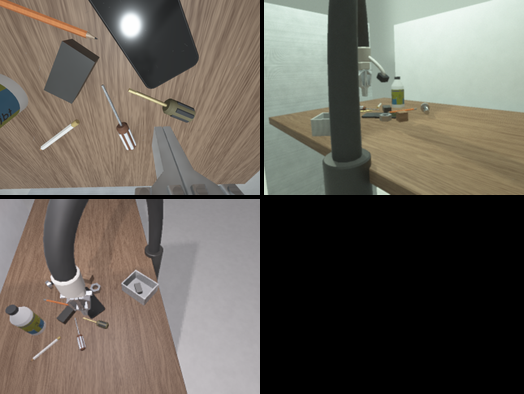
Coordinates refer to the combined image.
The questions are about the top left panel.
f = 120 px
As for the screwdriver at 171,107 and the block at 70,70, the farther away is the screwdriver.
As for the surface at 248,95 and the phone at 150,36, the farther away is the surface at 248,95.
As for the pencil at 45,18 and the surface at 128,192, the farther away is the surface at 128,192.
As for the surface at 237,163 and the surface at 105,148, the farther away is the surface at 237,163.
